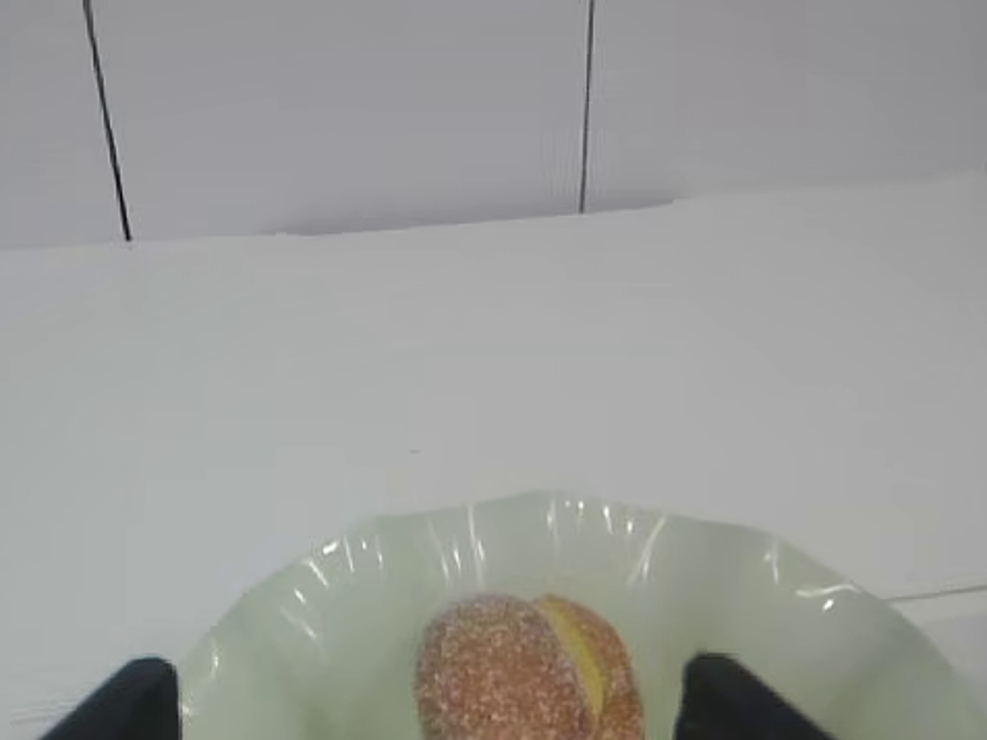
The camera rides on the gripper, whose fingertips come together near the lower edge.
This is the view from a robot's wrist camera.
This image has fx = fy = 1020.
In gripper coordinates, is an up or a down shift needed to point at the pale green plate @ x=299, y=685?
Down
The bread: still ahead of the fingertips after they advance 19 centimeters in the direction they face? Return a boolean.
False
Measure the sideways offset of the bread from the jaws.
Right: 2.7 centimeters
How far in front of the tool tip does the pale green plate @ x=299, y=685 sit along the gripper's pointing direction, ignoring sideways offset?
16.8 centimeters
